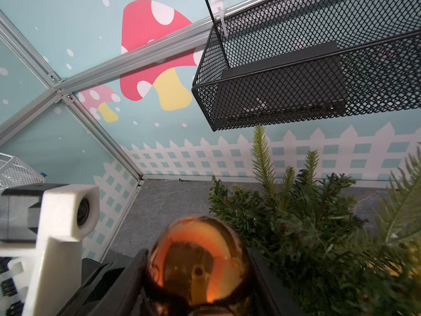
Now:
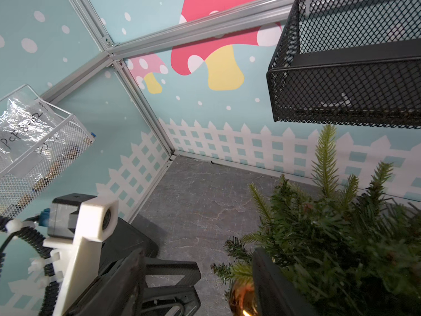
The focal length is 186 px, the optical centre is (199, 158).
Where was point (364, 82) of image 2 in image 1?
[273, 86]
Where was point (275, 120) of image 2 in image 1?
[214, 130]
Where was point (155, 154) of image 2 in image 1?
[123, 183]
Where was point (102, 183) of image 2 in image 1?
hidden
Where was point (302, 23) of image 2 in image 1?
[224, 43]
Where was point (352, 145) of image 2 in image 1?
[295, 141]
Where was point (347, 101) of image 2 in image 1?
[263, 104]
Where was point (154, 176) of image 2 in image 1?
[124, 206]
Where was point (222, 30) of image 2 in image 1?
[160, 56]
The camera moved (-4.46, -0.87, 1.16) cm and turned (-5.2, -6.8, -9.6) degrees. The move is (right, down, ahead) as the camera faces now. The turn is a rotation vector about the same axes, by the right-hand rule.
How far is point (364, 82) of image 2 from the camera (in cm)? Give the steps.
Same point in image 1: (273, 86)
Lens distortion: small, but non-square pixels can throw off triangulation
Estimated depth ≈ 18.0 cm
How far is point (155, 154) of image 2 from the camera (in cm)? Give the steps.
Same point in image 1: (123, 183)
Lens distortion: small
Without the rotation = (123, 183) rotated by (5.2, 6.8, 9.6) degrees = (146, 155)
Parallax in x = 146 − 155 = -9 px, too small to triangulate
Estimated depth ≈ 82.1 cm
